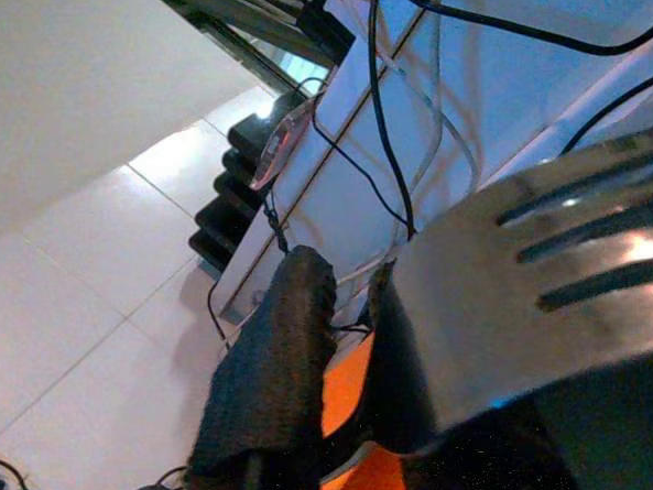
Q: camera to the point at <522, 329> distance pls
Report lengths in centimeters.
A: around 6.2 centimeters
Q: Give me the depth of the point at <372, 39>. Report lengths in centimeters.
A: around 39.2 centimeters
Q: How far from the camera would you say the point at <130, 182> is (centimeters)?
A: around 98.4 centimeters
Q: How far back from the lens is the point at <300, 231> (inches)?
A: around 26.3 inches
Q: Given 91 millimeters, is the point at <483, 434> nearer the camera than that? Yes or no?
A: yes
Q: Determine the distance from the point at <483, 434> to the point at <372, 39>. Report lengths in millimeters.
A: around 390 millimeters
